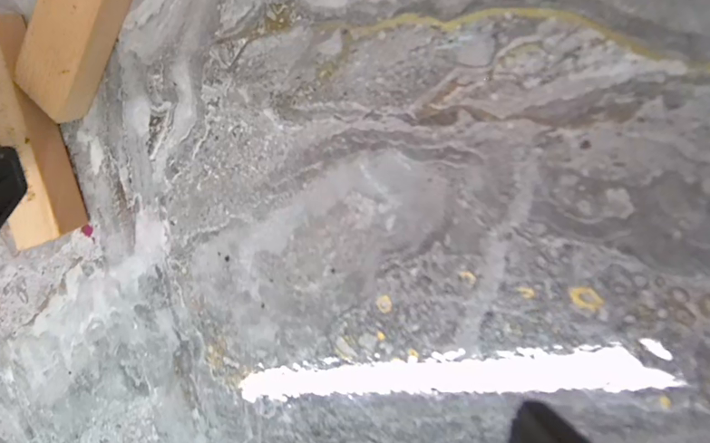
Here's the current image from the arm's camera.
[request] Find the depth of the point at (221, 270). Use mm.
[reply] 189 mm
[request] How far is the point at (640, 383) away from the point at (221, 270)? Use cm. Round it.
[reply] 10 cm
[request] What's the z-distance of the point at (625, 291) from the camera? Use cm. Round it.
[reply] 15 cm
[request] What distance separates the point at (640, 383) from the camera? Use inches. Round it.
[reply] 6 in
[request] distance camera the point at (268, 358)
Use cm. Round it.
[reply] 19 cm
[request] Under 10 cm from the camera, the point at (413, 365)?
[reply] No
